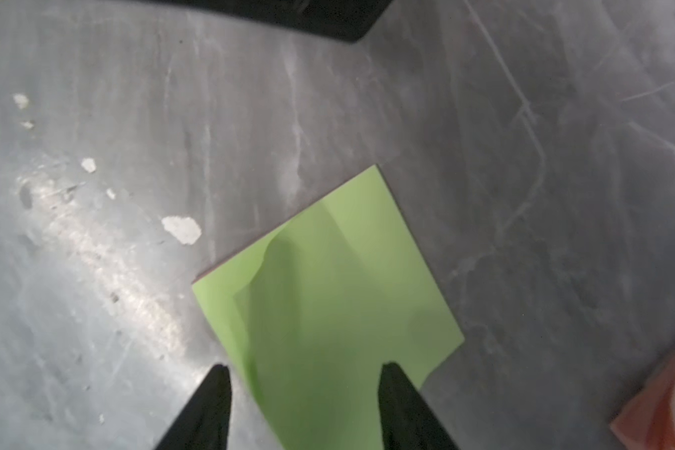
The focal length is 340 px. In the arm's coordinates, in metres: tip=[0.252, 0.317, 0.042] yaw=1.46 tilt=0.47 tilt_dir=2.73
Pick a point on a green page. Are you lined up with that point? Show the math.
Green page: pixel (325, 303)
Spot straight below the gripper: (286, 338)
Error right in the image ≈ 0.015 m
Error up in the image ≈ 0.012 m
Image right, in the arm's axes = (cos(yaw), sin(yaw)) = (cos(1.46), sin(1.46)) = (0.111, 0.994)
Image up, in the arm's axes = (-sin(yaw), cos(yaw)) = (-0.994, 0.111)
Move = error right × image right + error up × image up = 0.015 × (0.111, 0.994) + 0.012 × (-0.994, 0.111) = (-0.010, 0.016) m
Goal = tip + move = (0.252, 0.317) + (-0.010, 0.016) = (0.242, 0.333) m
Length of the move = √((-0.010)² + 0.016²) = 0.019 m
Lined up (within 0.02 m)? 0.019 < 0.02, so yes
